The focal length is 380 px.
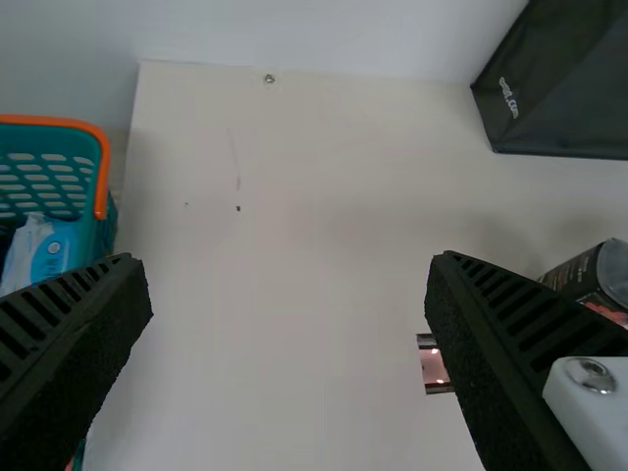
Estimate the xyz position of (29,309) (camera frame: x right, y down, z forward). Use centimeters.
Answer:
(-6.3, 1.8, 8.4)

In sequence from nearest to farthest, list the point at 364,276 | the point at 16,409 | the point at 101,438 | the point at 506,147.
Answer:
the point at 16,409 < the point at 101,438 < the point at 364,276 < the point at 506,147

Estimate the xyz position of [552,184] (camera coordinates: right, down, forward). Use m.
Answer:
(0.334, -0.062, 0.530)

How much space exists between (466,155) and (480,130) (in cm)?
5.8

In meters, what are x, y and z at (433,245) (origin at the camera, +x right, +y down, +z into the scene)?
(0.142, 0.019, 0.457)

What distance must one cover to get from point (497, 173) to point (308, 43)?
309 millimetres

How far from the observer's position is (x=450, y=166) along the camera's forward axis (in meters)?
0.52

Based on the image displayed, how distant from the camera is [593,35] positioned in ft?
1.27

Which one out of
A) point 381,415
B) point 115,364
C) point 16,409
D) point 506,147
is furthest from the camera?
point 506,147

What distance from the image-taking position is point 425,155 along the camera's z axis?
516 millimetres

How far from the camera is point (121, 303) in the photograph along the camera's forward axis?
0.10 metres

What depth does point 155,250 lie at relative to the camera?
1.311ft

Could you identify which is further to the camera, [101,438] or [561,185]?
[561,185]

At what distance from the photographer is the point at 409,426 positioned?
366mm

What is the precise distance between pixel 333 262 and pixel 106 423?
0.850 ft

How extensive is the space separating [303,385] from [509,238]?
1.022 feet

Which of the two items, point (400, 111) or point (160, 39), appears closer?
point (160, 39)

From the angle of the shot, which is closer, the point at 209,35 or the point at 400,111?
the point at 209,35

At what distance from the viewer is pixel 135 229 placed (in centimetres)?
40.6

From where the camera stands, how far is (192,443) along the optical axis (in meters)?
0.33

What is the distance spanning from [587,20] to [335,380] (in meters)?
0.45

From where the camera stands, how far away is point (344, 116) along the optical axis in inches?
20.57

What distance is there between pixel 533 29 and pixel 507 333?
1.705ft
